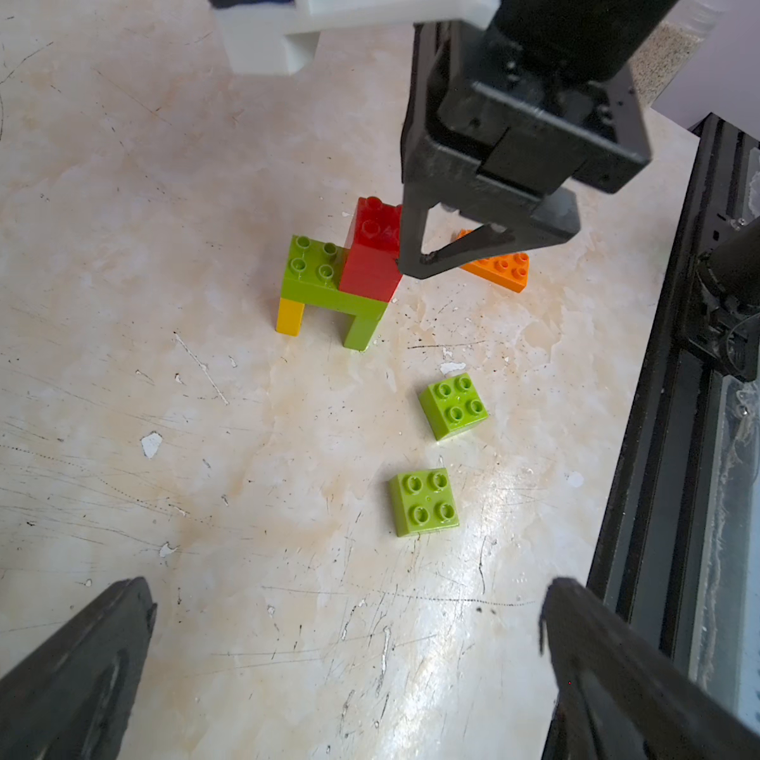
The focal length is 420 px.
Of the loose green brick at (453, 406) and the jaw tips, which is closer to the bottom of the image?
The jaw tips
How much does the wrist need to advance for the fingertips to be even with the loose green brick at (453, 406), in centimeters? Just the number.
16.9
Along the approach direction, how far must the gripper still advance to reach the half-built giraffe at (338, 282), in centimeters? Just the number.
17.8
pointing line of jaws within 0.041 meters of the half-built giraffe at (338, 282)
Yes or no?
Yes
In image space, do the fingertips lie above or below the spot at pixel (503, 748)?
Above
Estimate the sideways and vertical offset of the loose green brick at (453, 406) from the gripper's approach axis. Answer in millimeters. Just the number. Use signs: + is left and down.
(-74, 57)
